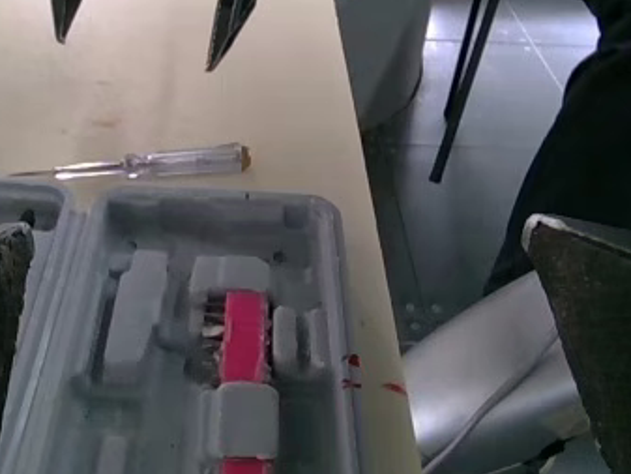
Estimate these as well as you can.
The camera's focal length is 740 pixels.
Question: checking depth order, point (88, 246) or point (319, 150) nearer the camera?
Answer: point (88, 246)

Question: What depth does the camera see point (279, 203) at?
Answer: 346 mm

Question: Judge whether point (555, 250) lies more than 200 mm away from the camera.
Answer: no

